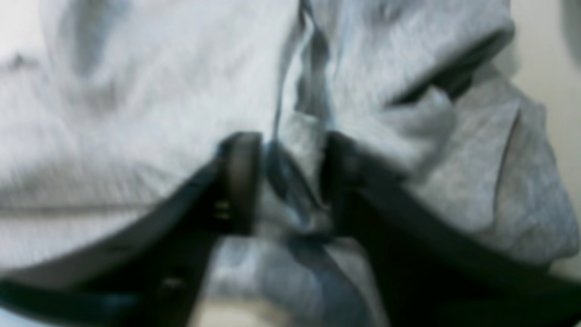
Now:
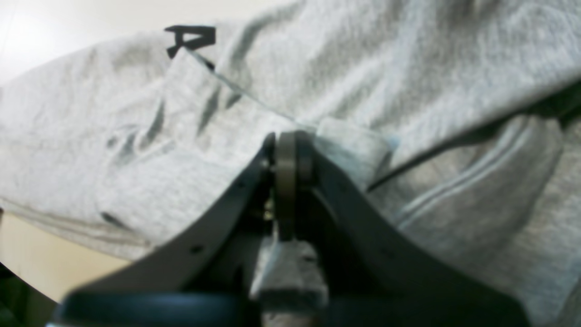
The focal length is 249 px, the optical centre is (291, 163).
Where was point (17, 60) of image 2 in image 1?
out of view
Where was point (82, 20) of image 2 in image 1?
out of view
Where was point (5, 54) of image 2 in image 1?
out of view
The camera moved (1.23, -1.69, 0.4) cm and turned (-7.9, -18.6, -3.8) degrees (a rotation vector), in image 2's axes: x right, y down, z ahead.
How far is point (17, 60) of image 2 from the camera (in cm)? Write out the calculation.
Match in image 1: out of view, so can't triangulate
Estimated depth ≈ 24.1 cm
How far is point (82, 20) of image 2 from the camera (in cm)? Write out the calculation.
Match in image 1: out of view, so can't triangulate
Estimated depth ≈ 20.9 cm
